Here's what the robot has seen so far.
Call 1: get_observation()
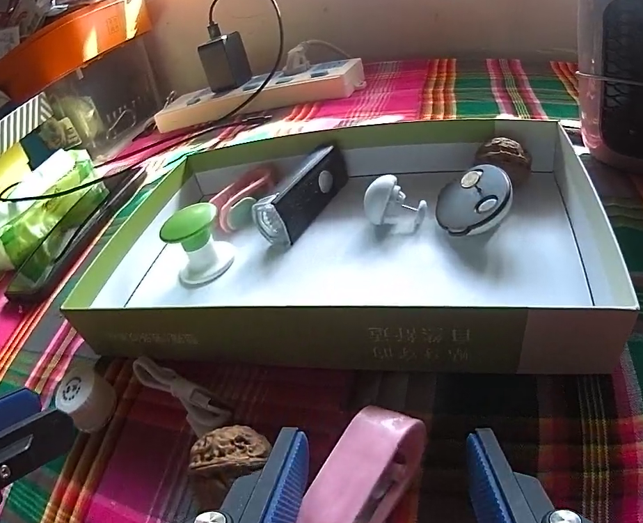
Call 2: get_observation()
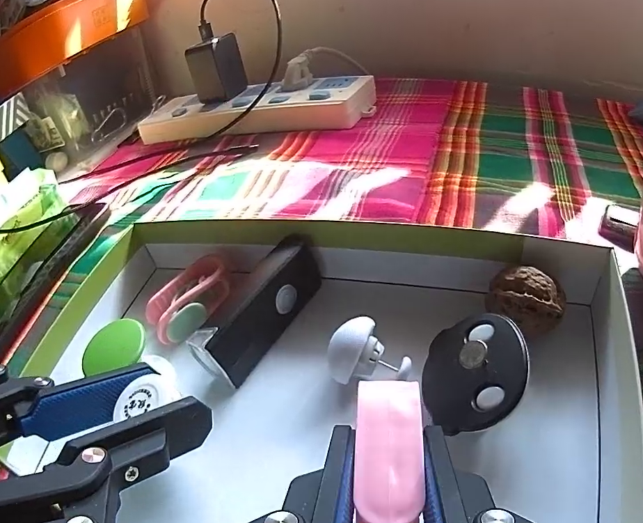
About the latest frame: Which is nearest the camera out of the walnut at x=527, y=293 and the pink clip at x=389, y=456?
pink clip

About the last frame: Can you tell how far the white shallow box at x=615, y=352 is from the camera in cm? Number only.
12.3

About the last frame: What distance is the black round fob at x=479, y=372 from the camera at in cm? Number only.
13.3

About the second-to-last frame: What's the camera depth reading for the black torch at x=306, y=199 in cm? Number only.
23.3

